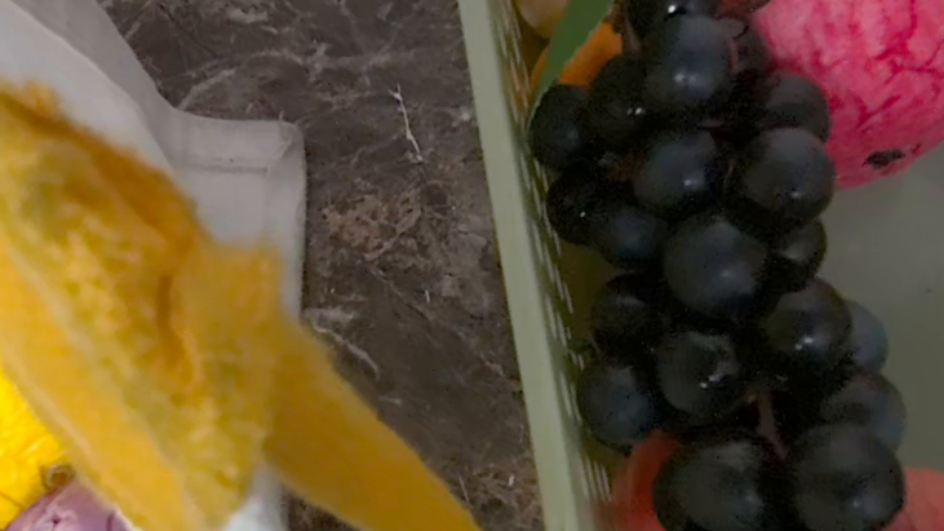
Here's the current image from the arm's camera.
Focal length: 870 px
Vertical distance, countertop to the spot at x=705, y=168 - 7.8 cm
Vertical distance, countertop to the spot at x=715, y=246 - 8.0 cm
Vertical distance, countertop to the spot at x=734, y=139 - 7.4 cm
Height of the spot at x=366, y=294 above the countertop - 0.0 cm
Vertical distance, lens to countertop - 24.2 cm
